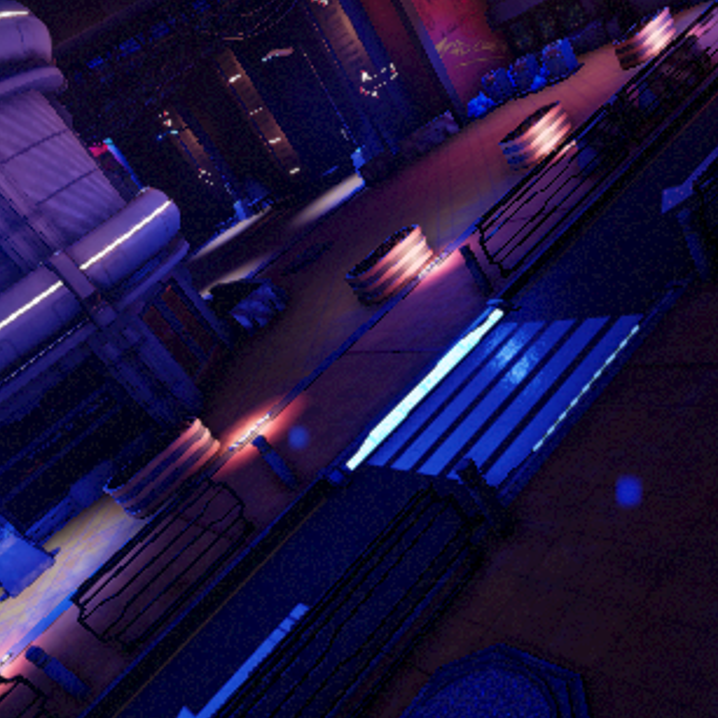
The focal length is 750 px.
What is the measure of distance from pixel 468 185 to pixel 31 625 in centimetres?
1655

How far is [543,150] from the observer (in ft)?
69.4

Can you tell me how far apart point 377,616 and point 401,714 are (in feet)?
6.07

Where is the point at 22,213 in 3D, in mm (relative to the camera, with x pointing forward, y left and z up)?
(17532, 7093, 2936)

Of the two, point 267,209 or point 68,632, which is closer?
point 68,632

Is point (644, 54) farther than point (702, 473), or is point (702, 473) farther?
point (644, 54)

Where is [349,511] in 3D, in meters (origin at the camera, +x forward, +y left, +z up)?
(11.22, 0.11, -2.35)

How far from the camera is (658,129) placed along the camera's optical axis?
17.5 m

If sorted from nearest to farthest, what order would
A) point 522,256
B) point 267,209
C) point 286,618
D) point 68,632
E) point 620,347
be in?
point 286,618 → point 620,347 → point 68,632 → point 522,256 → point 267,209

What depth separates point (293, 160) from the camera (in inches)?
1627

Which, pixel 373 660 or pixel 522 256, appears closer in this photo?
pixel 373 660

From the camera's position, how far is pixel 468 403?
11.9 meters

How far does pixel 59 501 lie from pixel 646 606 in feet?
49.4

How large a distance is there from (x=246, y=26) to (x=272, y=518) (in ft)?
90.6

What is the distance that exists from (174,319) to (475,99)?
17.4m

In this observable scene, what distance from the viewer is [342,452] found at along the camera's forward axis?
12.6m

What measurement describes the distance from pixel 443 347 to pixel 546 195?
628 centimetres

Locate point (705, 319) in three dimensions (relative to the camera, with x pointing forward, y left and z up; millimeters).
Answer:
(9691, -4631, 505)

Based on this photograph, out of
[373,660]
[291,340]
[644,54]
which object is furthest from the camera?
[644,54]

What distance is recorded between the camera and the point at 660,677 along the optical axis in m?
5.59

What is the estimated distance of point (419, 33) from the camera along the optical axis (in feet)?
101

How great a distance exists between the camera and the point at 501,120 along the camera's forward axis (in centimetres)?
2875

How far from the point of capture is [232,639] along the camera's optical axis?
1008 cm
